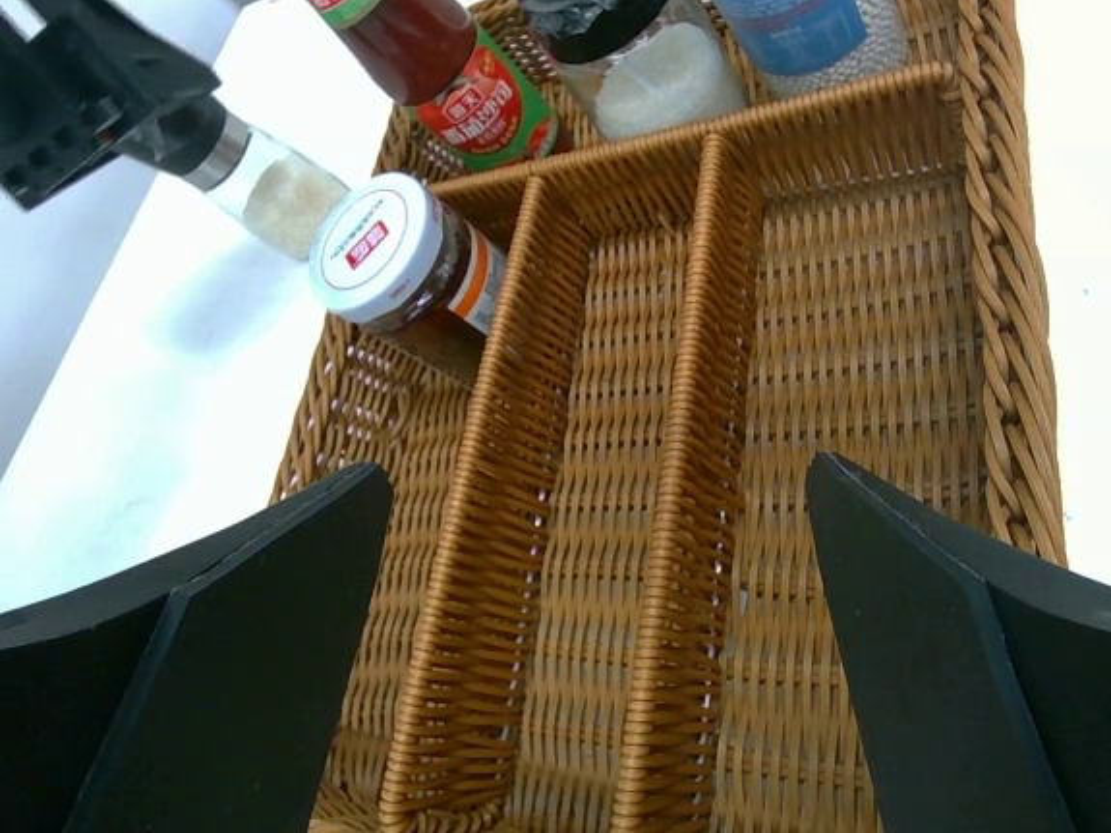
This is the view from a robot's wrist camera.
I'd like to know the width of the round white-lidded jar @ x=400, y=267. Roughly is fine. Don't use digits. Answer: Seventy-seven millimetres
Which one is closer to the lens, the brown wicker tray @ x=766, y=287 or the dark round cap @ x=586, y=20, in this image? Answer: The dark round cap
